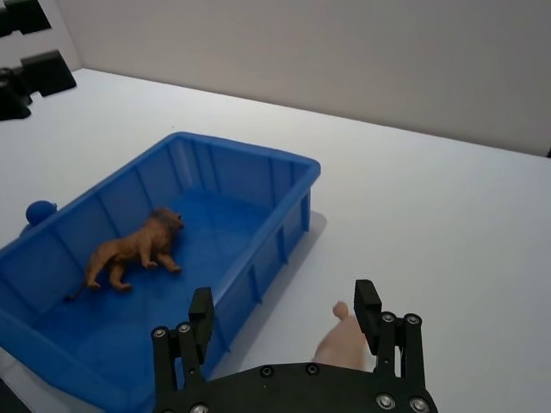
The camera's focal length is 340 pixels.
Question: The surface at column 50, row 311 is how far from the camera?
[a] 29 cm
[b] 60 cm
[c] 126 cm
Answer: a

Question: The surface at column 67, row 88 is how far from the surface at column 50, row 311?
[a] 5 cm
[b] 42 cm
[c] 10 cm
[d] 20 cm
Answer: d

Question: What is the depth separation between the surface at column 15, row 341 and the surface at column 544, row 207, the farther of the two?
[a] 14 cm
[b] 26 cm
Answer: a

